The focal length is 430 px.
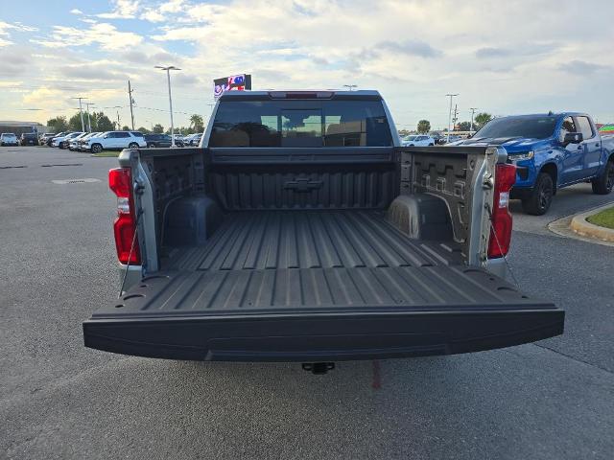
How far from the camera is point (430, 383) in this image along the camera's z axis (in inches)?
124

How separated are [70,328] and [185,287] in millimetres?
2242

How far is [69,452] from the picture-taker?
246 cm

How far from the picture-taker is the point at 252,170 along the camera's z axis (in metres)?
4.61

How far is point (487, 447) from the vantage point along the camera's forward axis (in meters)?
2.48

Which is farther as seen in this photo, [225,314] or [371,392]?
[371,392]

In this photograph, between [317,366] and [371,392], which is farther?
[371,392]

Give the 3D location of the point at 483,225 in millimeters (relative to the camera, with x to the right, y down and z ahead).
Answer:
(1166, -29, 2859)

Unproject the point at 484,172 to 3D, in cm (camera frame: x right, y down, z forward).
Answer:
(113, -37, 277)

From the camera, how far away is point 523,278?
522 centimetres

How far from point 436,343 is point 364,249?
129 centimetres

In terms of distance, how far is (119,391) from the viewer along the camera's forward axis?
3.06m

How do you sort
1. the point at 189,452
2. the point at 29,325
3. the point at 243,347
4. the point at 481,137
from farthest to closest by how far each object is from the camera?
the point at 481,137
the point at 29,325
the point at 189,452
the point at 243,347

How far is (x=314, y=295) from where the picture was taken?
2.34 m

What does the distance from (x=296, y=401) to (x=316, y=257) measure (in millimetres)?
1003

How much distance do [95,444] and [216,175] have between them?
2.77 meters

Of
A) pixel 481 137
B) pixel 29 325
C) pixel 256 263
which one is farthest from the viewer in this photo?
pixel 481 137

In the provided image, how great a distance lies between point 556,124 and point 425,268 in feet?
27.1

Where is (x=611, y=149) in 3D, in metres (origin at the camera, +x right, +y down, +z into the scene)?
(8.18, -2.15, 11.59)

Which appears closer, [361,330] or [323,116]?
[361,330]

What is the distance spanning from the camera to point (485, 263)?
9.39ft

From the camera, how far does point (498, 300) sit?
225 centimetres

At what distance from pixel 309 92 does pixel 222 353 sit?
11.0 feet
